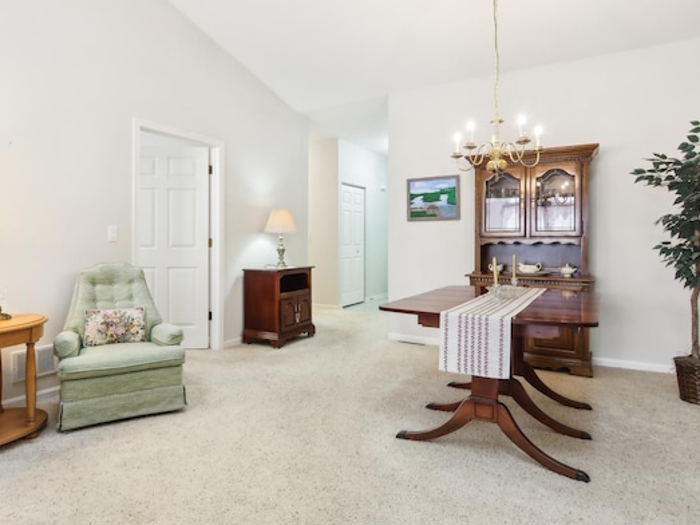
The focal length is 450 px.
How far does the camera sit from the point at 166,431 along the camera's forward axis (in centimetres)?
245

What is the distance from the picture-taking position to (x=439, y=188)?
4.49 metres

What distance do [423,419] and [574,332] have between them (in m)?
1.65

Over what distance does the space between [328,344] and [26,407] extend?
2655mm

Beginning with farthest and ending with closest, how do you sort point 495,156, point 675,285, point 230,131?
point 230,131
point 675,285
point 495,156

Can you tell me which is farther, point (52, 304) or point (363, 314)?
point (363, 314)

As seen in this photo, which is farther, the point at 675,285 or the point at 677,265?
the point at 675,285

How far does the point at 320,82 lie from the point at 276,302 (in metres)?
2.29

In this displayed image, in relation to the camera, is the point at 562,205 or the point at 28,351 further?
the point at 562,205

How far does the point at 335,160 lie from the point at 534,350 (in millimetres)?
4103

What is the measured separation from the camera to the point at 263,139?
483 centimetres

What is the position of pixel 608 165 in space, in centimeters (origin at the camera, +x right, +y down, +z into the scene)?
(210, -80, 384)

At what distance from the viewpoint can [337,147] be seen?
671 cm

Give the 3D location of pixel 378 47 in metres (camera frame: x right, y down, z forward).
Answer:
(0.24, -1.89, 3.99)

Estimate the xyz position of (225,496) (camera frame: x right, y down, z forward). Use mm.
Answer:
(-515, 960, 1846)

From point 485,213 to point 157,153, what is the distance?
10.0 ft

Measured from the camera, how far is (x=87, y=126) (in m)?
3.09

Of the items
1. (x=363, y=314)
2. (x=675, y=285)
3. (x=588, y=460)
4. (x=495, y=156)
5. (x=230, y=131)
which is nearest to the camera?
(x=588, y=460)

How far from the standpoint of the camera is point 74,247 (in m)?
3.05

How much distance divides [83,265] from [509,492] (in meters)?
2.97

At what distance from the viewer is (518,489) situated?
1.97m

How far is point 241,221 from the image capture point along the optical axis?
4577mm

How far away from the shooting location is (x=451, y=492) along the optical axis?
1.93m
